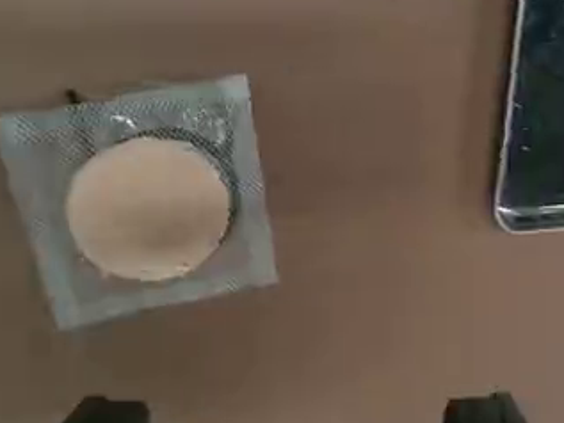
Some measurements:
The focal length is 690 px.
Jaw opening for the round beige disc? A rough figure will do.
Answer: Around 8cm, I'd say.
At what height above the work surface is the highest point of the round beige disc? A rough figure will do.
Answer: Its top is 13cm up.
